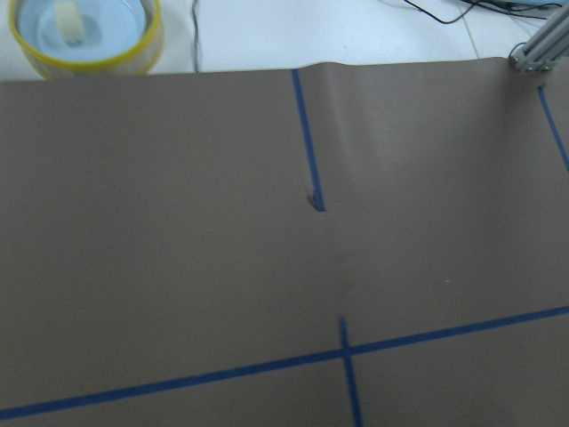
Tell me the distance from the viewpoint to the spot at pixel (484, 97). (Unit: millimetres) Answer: approx. 631 mm
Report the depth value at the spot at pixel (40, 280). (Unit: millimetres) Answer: approx. 452 mm
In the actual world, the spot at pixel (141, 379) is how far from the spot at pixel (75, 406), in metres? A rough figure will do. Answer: approx. 0.07 m
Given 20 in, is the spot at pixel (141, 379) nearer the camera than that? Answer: yes
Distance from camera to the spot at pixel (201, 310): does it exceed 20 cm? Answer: yes
